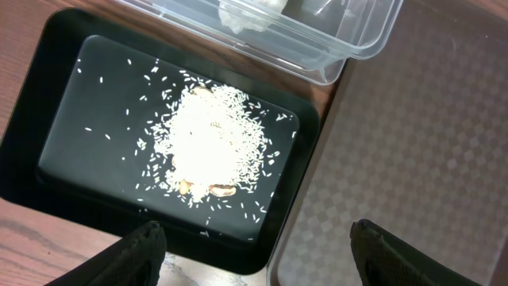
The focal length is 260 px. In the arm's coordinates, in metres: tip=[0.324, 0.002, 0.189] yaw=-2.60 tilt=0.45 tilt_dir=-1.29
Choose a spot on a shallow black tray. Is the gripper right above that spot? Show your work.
Shallow black tray: at (48, 136)
Spot straight below the gripper: (233, 170)
Offset right in the picture ≈ -0.195 m
Offset up in the picture ≈ 0.036 m
Picture right, in the arm's axes = (cos(yaw), sin(yaw)) = (cos(-2.60), sin(-2.60)) = (-0.857, -0.516)
Picture up, in the arm's axes = (-sin(yaw), cos(yaw)) = (0.516, -0.857)
Move = offset right × picture right + offset up × picture up = -0.195 × (-0.857, -0.516) + 0.036 × (0.516, -0.857) = (0.186, 0.070) m
New position = tip + move = (0.324, 0.002) + (0.186, 0.070) = (0.510, 0.072) m
Distance to move = √(0.186² + 0.070²) = 0.199 m
Lined up (within 0.02 m)? 0.199 ≥ 0.02, so no
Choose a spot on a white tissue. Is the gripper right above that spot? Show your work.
White tissue: at (250, 12)
Spot straight below the gripper: (233, 170)
Offset right in the picture ≈ 0.008 m
Offset up in the picture ≈ 0.129 m
Picture right, in the arm's axes = (cos(yaw), sin(yaw)) = (cos(-2.60), sin(-2.60)) = (-0.857, -0.516)
Picture up, in the arm's axes = (-sin(yaw), cos(yaw)) = (0.516, -0.857)
Move = offset right × picture right + offset up × picture up = 0.008 × (-0.857, -0.516) + 0.129 × (0.516, -0.857) = (0.060, -0.115) m
New position = tip + move = (0.324, 0.002) + (0.060, -0.115) = (0.384, -0.113) m
Distance to move = √(0.060² + (-0.115)²) = 0.130 m
Lined up (within 0.02 m)? 0.130 ≥ 0.02, so no
